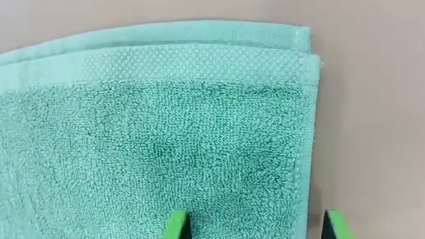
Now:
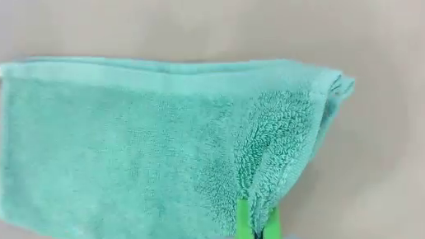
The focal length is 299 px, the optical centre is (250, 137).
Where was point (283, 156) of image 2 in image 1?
moved
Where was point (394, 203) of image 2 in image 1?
out of view
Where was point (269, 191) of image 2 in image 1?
moved
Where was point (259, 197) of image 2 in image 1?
moved
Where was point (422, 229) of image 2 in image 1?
out of view
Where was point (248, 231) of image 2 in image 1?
on the gripper
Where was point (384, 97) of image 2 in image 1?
out of view
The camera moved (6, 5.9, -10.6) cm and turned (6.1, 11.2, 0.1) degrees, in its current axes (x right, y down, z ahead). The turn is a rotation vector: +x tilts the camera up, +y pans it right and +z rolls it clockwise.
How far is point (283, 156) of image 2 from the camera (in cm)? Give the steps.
Same point in image 1: it moved, so can't triangulate
Depth ≈ 12.8 cm
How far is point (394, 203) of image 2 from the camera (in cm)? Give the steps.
Same point in image 1: out of view, so can't triangulate
Depth ≈ 30.1 cm
